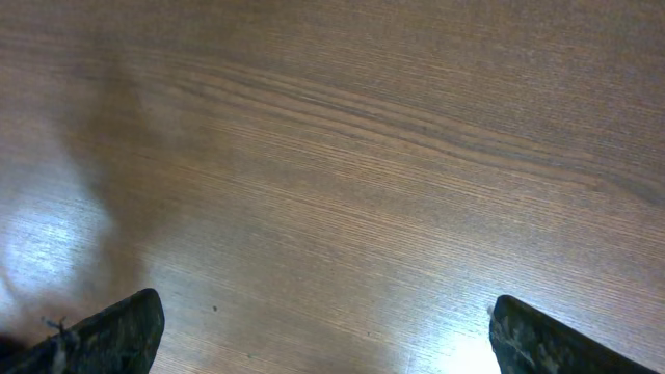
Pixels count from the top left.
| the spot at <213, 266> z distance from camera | 330 mm |
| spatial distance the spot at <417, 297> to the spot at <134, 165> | 301 mm |
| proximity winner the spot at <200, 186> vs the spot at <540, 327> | the spot at <540, 327> |
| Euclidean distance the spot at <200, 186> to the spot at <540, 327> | 307 mm |
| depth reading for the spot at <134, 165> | 336 mm |
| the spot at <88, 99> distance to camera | 340 mm |
